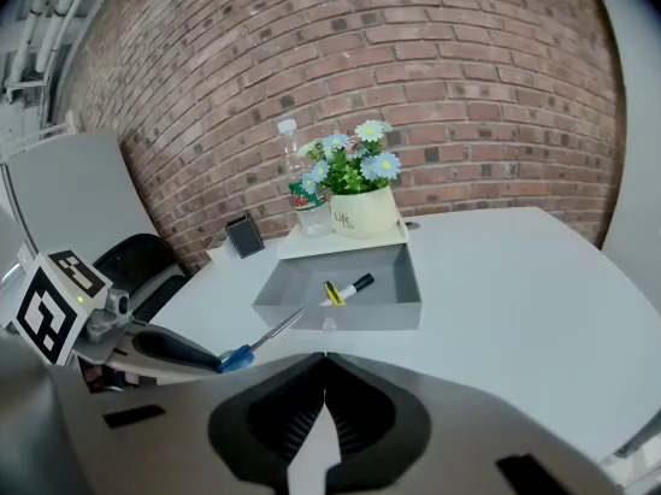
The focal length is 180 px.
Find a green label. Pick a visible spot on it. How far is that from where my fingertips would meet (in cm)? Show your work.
Where the fingertips would meet: pixel (318, 351), depth ~ 10.7 cm
Green label: pixel (305, 200), depth ~ 32.7 cm
Forward = object depth - fingertip depth = 32.7 - 10.7 = 22.0 cm
Right of the fingertips ~ -3.8 cm
Down from the fingertips ~ -17.4 cm
Total distance = sqrt(forward**2 + right**2 + down**2) = sqrt(22.0**2 + (-3.8)**2 + (-17.4)**2) = 28.3 cm
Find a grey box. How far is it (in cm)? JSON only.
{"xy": [388, 305], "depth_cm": 20.4}
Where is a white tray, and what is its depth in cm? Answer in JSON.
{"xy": [296, 245], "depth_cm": 36.8}
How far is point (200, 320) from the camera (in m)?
0.363
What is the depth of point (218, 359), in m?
0.165
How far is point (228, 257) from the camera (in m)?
0.596
